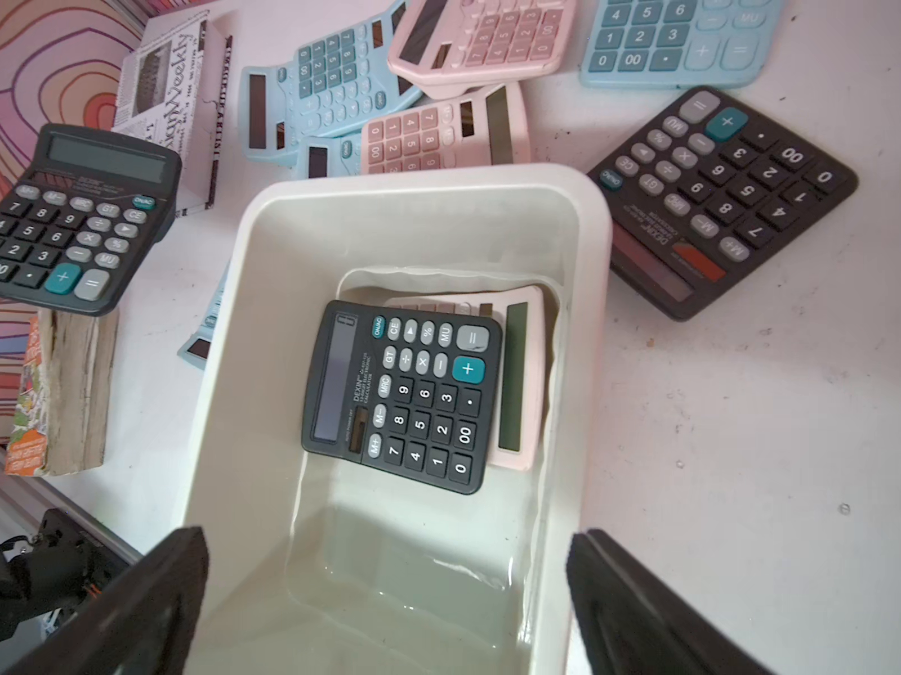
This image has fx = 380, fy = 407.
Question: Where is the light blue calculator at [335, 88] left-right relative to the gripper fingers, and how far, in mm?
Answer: It comes to 65mm left.

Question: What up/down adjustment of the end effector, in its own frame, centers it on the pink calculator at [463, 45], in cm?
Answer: Move 15.2cm up.

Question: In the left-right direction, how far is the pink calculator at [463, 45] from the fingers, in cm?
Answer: Best guess: 5.7cm right.

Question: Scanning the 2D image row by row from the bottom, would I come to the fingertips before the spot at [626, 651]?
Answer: No.

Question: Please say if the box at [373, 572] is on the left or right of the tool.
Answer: left

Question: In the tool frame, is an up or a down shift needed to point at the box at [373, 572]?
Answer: The gripper should go down.

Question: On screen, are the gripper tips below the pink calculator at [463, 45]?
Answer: Yes.

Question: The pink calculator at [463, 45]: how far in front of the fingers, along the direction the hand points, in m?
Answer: Roughly 0.335m.

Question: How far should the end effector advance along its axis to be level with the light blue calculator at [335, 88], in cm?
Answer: It's 40.1cm.

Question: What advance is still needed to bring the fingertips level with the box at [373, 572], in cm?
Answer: That'd be 13.9cm.

